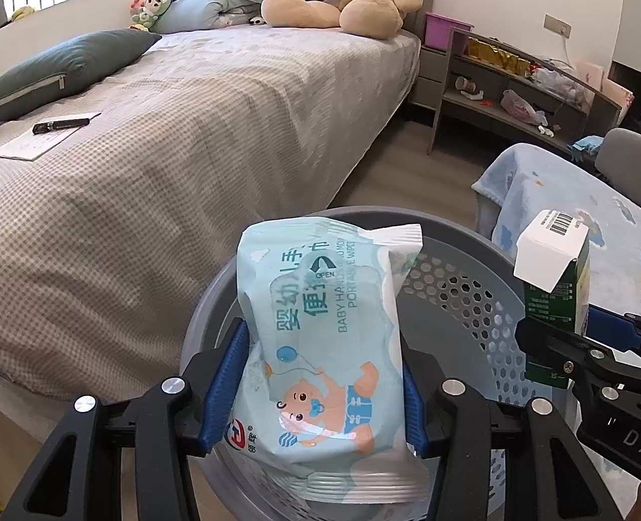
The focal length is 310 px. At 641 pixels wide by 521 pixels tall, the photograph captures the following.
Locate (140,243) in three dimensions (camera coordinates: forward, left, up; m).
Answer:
(0.297, 0.197, 0.018)

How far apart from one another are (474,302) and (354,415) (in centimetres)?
21.9

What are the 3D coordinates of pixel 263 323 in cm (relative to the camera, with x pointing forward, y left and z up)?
(9.7, 1.8, -2.0)

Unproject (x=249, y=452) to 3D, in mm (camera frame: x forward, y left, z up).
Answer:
(83, 22, -61)

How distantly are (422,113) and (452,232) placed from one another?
157.0 cm

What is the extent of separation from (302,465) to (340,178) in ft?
2.662

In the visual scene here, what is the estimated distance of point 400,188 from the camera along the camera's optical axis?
1.084m

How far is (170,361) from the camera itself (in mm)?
384

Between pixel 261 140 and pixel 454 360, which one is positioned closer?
pixel 454 360

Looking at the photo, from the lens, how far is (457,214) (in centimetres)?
101.7

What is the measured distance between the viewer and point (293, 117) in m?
0.498

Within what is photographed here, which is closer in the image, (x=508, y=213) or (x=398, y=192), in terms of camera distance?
(x=508, y=213)

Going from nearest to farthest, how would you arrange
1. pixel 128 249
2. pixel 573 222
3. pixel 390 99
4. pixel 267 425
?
pixel 267 425, pixel 573 222, pixel 128 249, pixel 390 99

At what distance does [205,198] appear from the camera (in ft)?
1.229

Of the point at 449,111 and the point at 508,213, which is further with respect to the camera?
the point at 449,111

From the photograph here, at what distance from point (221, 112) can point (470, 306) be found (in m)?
0.370

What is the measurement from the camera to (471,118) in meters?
1.337

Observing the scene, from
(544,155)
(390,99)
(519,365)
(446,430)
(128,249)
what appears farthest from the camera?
(390,99)

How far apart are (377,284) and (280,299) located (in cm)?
3.0

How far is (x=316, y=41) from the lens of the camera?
2.186ft

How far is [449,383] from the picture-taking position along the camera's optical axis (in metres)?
0.076

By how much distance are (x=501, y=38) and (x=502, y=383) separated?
1874mm

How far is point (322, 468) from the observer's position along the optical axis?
0.078 m
